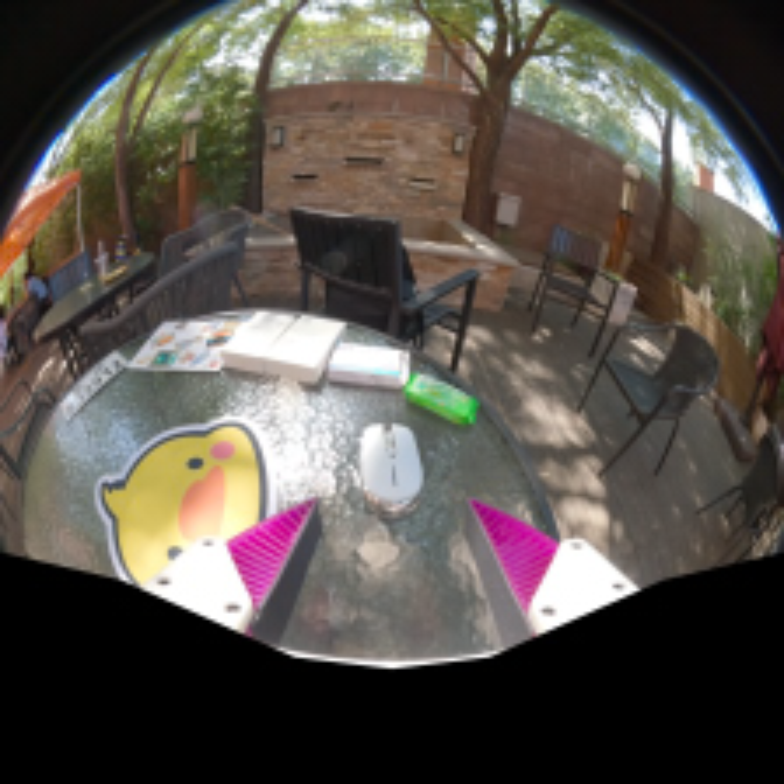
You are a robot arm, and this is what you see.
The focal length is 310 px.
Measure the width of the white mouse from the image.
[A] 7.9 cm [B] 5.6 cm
[B]
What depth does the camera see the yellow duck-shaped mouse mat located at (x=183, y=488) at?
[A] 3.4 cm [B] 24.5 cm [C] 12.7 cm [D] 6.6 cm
[B]
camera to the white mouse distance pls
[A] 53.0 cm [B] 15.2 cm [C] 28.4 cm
[C]
